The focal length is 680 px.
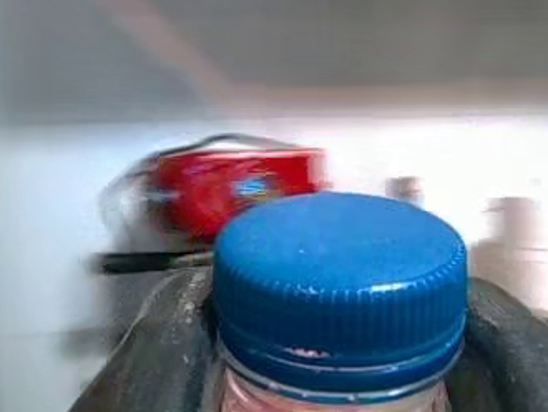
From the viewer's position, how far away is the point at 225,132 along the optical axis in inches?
36.58

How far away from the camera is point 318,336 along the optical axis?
0.226 ft

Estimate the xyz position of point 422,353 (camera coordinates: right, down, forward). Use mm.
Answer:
(16, 16, 70)

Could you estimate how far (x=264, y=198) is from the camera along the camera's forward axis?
73.9 cm

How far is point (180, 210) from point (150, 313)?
25.84 inches

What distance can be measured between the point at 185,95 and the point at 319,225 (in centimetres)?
85.3

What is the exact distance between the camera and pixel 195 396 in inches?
2.60

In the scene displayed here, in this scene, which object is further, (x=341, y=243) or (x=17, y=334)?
(x=17, y=334)

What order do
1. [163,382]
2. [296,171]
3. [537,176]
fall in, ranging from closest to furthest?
[163,382] < [296,171] < [537,176]

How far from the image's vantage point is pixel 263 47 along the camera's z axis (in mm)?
939

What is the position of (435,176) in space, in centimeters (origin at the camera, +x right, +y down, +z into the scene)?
(24.3, -4.2, 101.4)

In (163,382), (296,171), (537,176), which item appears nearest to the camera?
(163,382)

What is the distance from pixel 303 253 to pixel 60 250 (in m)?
0.852

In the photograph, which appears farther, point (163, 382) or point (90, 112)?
point (90, 112)

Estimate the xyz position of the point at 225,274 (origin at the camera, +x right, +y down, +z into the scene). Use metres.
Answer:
(-0.006, 0.008, 0.076)

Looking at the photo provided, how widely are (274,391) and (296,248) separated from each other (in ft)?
0.053

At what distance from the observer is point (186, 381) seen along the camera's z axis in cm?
6.7

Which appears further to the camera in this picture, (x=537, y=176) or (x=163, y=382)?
(x=537, y=176)

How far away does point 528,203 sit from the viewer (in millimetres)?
894

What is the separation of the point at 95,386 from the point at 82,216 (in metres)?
0.849

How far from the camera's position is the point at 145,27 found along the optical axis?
90.2cm

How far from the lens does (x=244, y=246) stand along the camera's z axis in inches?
3.13

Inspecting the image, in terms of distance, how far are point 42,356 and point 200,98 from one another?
401 millimetres
